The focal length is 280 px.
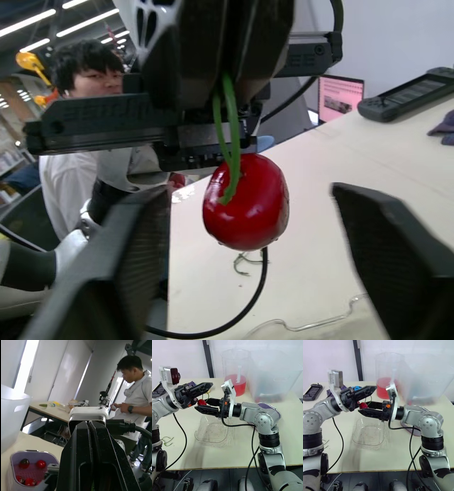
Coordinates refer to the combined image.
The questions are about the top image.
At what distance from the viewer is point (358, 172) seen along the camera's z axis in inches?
18.40

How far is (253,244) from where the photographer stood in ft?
0.28

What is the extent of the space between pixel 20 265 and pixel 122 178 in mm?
130

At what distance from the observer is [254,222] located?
0.267 ft

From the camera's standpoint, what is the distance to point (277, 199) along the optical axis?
0.279 ft

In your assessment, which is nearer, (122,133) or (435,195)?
(122,133)

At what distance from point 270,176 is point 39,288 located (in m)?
0.27

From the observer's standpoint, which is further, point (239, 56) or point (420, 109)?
point (420, 109)

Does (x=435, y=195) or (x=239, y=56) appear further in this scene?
(x=435, y=195)

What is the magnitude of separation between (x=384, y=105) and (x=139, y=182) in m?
0.54

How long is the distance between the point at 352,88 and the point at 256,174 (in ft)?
3.05

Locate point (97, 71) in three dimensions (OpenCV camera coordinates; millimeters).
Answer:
(-391, -301, 833)

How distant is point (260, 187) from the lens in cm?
8.5

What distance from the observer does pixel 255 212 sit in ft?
0.27

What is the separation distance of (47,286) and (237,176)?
0.891 feet

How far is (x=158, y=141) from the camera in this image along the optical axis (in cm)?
10.6

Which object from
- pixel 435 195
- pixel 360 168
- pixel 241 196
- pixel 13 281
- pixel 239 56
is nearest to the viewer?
pixel 239 56

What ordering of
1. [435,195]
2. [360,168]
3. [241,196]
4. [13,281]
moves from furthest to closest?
[360,168], [435,195], [13,281], [241,196]

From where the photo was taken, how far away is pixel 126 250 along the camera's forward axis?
0.203 ft

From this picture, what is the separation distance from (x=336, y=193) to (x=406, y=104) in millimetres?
581

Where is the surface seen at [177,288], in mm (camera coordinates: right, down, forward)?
(-73, 172, 408)

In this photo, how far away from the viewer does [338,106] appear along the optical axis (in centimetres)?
98.5

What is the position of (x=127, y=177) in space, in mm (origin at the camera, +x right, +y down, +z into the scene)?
(-84, 5, 233)
